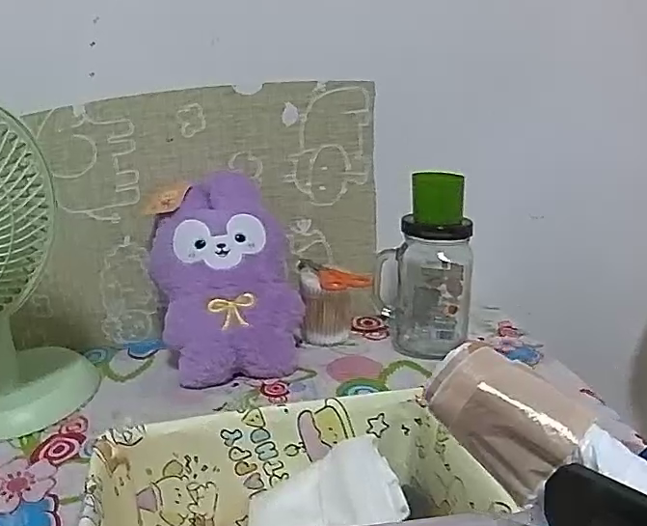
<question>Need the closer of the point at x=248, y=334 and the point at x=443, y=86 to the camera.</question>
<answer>point at x=248, y=334</answer>
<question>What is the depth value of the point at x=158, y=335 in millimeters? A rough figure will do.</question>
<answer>680</answer>
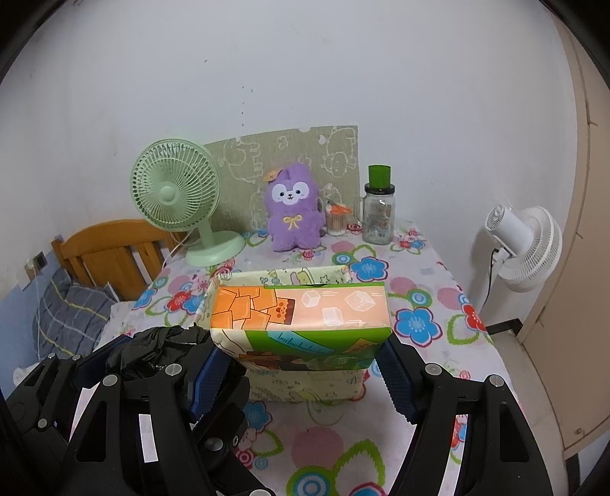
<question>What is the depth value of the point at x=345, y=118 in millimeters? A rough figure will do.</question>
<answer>523</answer>
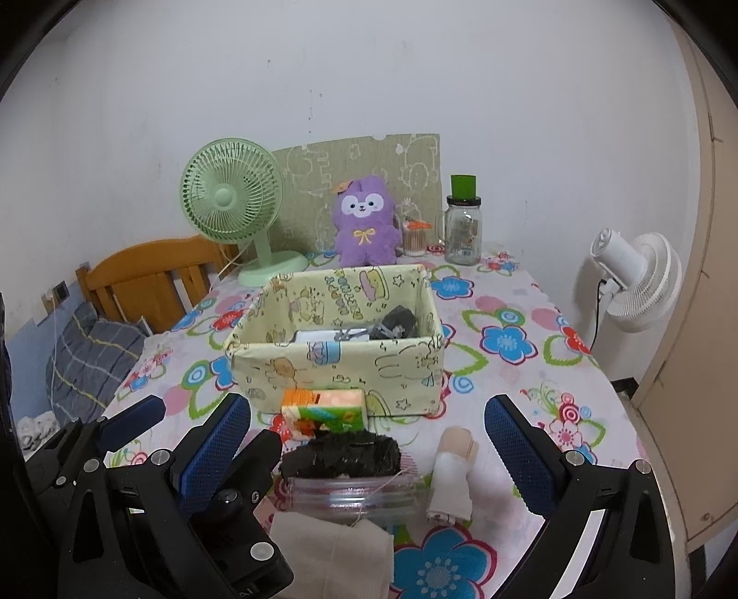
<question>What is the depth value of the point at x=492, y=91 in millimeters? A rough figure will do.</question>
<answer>466</answer>
